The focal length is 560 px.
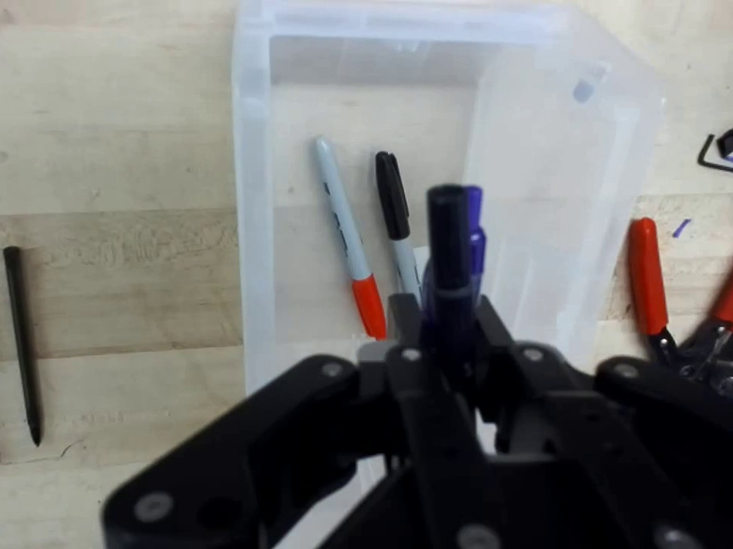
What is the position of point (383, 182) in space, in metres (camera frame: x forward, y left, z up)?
(0.306, -0.009, 0.050)

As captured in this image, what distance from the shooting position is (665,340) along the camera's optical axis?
1.310 feet

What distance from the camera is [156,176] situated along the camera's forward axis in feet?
0.959

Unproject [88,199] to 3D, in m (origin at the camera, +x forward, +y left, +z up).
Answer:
(0.290, 0.147, 0.040)

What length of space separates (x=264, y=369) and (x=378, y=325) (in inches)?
5.26

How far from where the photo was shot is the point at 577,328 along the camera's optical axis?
0.780ft

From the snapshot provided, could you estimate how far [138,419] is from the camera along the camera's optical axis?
0.362 meters

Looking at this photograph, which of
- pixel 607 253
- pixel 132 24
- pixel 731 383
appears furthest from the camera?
pixel 731 383

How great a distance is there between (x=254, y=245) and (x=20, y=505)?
12.54 inches

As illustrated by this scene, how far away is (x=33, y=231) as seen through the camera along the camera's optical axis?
29.3 centimetres

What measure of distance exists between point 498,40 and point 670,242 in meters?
0.226

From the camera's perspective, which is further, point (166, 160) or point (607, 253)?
point (166, 160)

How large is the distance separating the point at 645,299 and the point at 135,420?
0.346 meters

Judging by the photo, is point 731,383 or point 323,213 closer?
point 323,213

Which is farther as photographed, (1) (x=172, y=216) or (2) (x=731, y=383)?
(2) (x=731, y=383)

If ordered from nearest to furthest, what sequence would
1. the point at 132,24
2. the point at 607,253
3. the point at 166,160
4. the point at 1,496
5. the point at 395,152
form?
the point at 607,253
the point at 132,24
the point at 166,160
the point at 395,152
the point at 1,496

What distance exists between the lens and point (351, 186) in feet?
1.032

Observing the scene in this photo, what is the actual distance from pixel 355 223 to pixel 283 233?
42mm

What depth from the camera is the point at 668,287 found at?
400 millimetres

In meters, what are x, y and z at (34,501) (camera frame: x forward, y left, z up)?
(0.376, 0.229, -0.157)

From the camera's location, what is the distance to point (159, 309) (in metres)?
0.329

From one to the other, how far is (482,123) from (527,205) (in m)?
0.058

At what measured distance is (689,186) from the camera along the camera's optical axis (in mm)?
364
